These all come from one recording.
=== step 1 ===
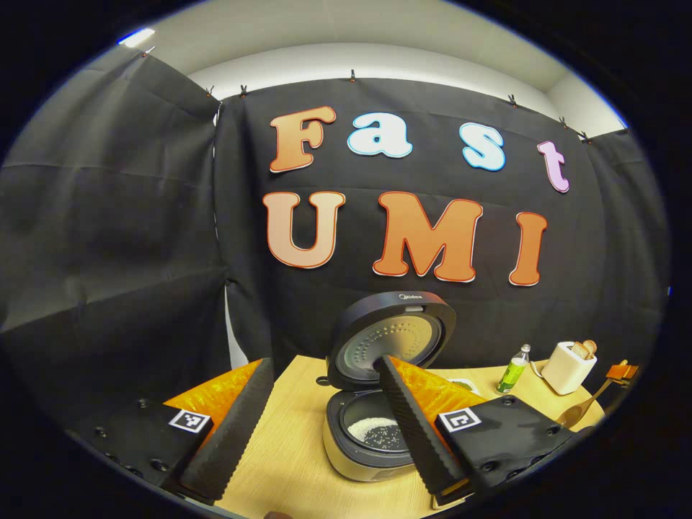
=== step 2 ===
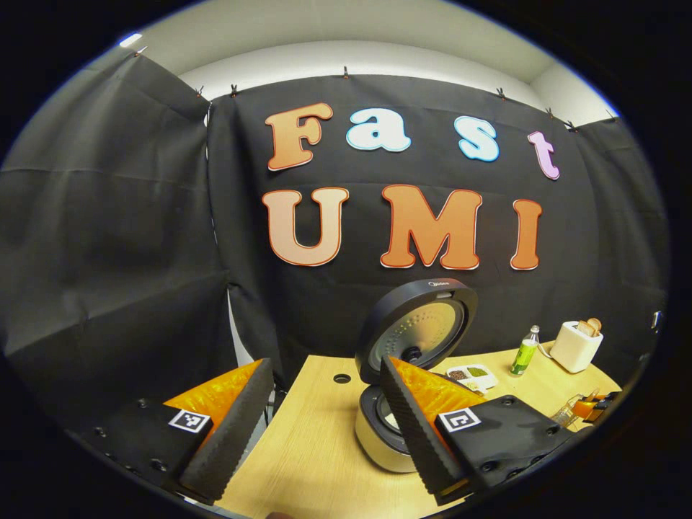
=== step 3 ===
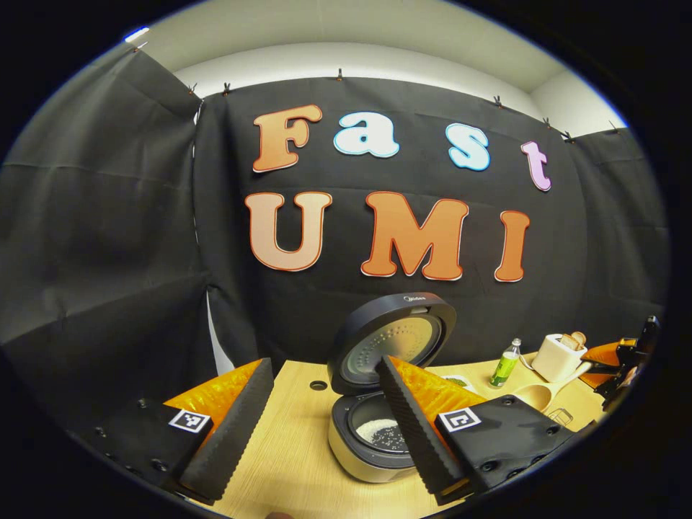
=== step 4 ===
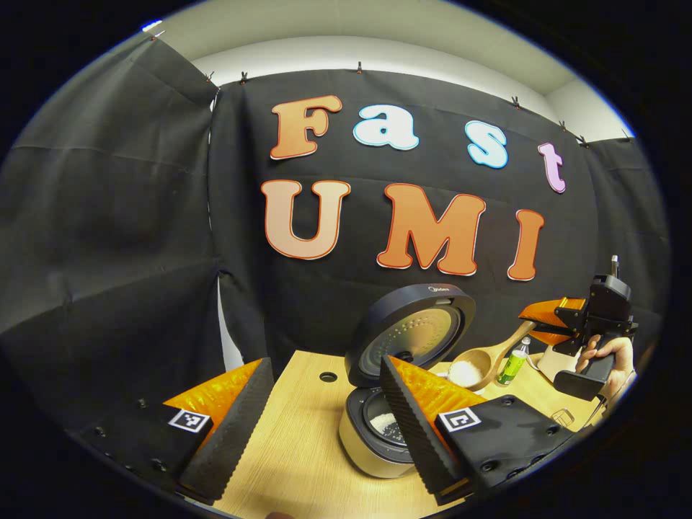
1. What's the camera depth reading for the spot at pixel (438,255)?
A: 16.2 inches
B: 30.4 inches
B
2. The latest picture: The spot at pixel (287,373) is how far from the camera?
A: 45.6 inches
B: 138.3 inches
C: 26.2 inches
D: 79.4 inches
C
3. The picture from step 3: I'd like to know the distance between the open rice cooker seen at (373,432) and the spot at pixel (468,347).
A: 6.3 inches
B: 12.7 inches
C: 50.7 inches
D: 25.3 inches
D
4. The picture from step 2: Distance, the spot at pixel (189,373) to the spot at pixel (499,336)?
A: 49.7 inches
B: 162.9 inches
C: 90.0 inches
A
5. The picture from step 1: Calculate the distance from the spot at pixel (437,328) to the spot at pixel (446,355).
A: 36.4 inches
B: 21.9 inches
B
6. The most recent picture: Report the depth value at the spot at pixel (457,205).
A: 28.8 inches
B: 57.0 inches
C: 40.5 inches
A
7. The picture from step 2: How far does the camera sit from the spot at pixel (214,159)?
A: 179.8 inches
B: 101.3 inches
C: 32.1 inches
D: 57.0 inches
C
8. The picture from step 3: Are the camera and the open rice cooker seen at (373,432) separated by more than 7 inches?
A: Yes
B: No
A
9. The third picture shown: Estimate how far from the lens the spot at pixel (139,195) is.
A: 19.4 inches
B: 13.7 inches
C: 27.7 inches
A
